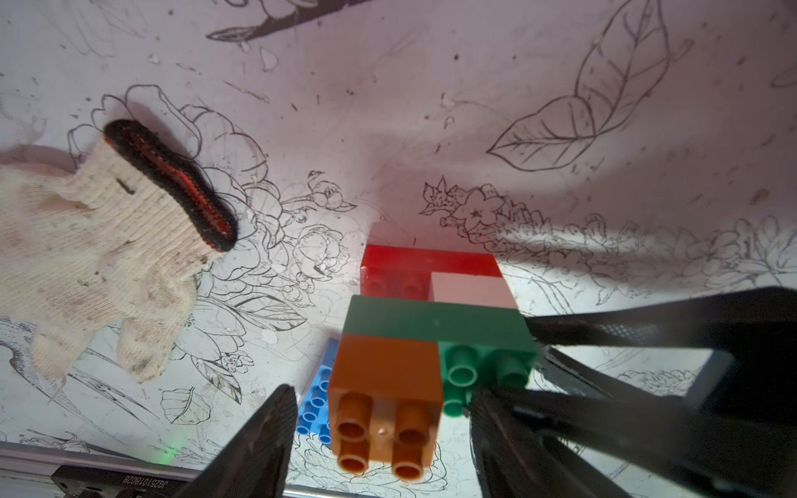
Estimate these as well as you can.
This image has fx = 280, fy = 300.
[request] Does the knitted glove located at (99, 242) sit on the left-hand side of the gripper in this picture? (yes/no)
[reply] Yes.
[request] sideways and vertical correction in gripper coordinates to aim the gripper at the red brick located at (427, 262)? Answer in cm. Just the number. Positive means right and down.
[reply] 1.9, -2.2
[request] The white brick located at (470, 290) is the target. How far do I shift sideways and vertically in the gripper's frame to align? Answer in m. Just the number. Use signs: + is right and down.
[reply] 0.034, -0.022
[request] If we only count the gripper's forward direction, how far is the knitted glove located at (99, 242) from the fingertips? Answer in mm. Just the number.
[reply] 65
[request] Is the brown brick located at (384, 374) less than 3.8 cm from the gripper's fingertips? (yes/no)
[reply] Yes.
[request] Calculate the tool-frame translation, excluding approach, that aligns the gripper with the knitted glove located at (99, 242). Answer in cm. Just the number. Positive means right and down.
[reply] -14.6, -2.5
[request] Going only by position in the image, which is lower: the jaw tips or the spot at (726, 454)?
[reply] The spot at (726, 454).
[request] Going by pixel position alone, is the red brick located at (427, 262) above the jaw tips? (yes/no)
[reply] Yes.
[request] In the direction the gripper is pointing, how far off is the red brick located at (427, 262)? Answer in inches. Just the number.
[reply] 2.0
